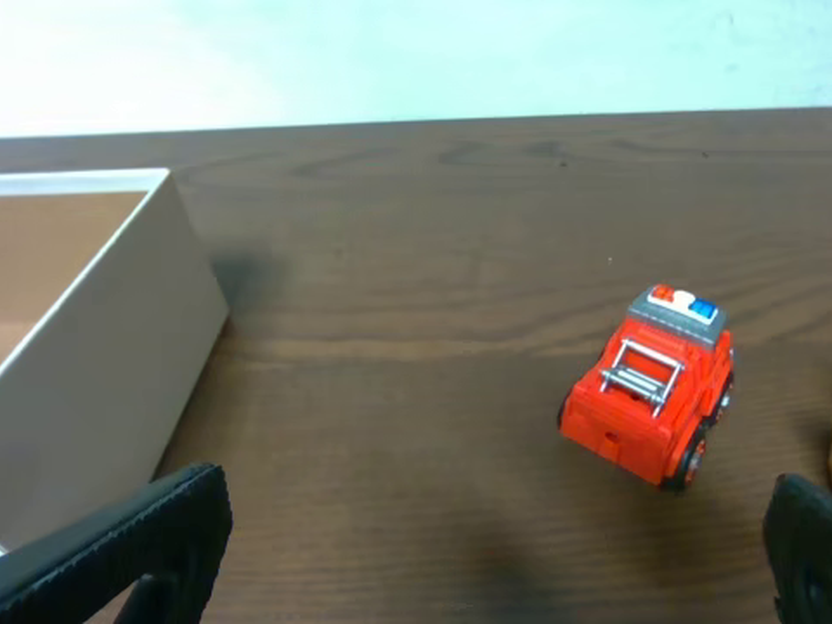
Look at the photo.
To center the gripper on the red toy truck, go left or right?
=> right
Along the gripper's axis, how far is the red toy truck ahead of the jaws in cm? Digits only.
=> 12.6
